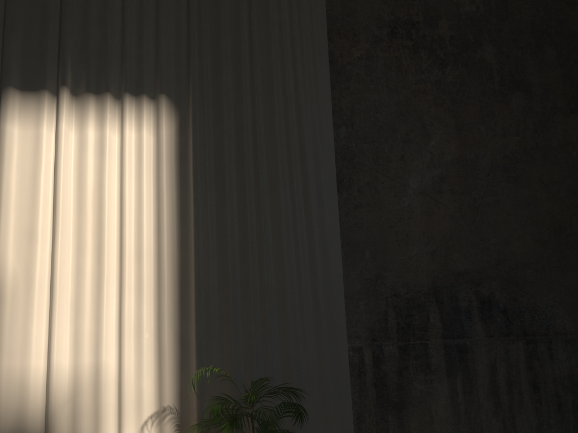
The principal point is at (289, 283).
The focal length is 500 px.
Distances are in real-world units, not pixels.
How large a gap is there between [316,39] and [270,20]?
0.59 meters

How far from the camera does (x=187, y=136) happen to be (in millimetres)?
5492

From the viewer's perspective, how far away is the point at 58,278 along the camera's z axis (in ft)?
16.2

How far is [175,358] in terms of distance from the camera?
5.05m

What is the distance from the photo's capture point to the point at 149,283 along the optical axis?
16.9ft

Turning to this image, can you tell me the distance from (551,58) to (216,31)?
14.4ft

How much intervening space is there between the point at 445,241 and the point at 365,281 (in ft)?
3.67

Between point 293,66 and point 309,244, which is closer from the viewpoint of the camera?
point 309,244

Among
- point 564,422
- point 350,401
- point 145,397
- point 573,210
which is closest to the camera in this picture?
point 145,397

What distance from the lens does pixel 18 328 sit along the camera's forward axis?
487 cm

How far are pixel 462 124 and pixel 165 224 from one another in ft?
12.6

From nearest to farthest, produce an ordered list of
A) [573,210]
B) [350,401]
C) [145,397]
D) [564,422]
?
[145,397] → [350,401] → [564,422] → [573,210]

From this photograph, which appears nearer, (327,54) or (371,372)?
(371,372)

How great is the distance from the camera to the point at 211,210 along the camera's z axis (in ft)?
17.6

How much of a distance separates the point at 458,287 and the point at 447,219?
2.73ft

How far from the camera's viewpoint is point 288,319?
17.3 ft

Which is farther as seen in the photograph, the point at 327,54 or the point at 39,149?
the point at 327,54

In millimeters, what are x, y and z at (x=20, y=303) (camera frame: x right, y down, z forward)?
(-2660, 200, 4917)

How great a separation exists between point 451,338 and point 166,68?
175 inches

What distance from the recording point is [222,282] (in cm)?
524

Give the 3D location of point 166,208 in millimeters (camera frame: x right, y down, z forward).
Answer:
(-1300, -797, 5252)

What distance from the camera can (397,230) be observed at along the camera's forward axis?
5.82m

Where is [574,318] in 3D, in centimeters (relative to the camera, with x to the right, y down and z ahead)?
(343, 42, 596)
